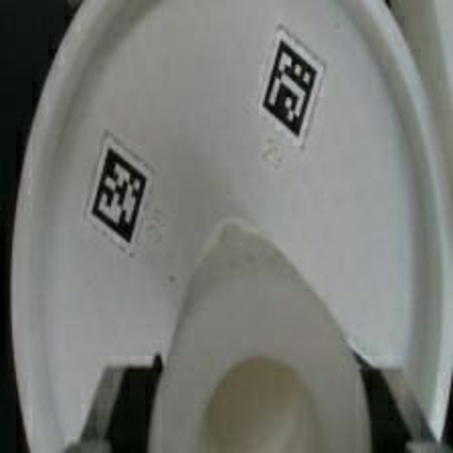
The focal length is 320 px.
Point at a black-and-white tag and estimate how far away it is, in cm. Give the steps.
Location: (294, 75)
Endpoints: (262, 80), (317, 95)
Span in the image = √((317 − 262)² + (95 − 80)²) = 57 px
Real span ≈ 2.7 cm
Distance from the camera = focal length × real span / span in the image = 320 × 2.7 / 57 = 15.2 cm
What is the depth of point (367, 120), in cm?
15.9
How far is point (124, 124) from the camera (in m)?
0.16
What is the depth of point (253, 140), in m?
0.16
